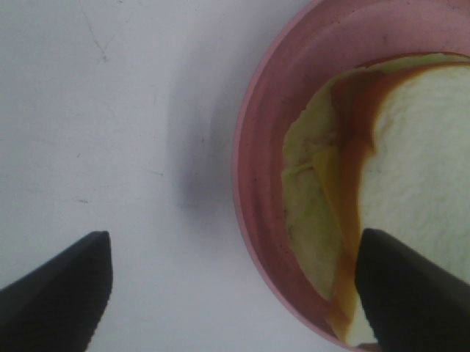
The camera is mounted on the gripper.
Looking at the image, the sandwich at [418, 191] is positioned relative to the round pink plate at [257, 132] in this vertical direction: down.
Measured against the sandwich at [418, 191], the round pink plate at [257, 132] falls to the left in the image.
